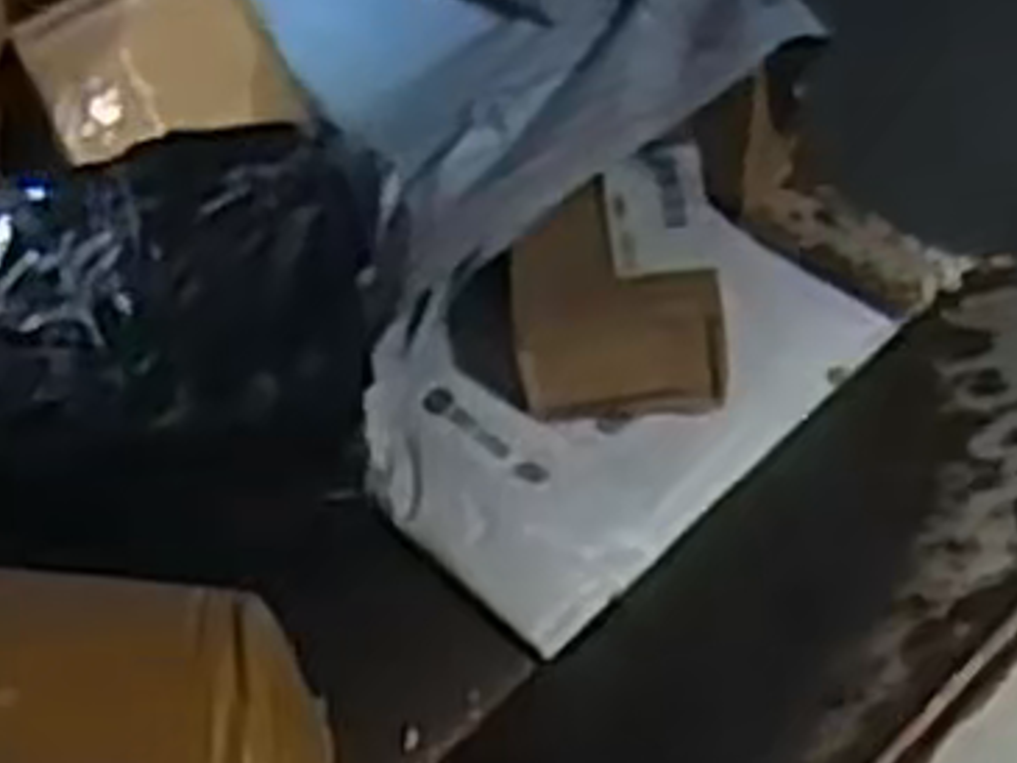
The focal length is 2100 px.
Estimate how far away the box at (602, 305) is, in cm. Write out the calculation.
Edge pixels: (605, 181), (605, 424)
True size ≈ 10.0 cm
Apparent size = 424 - 181 = 243 px
Distance = focal length × true size / apparent size = 2100 × 10.0 / 243 = 86.4 cm
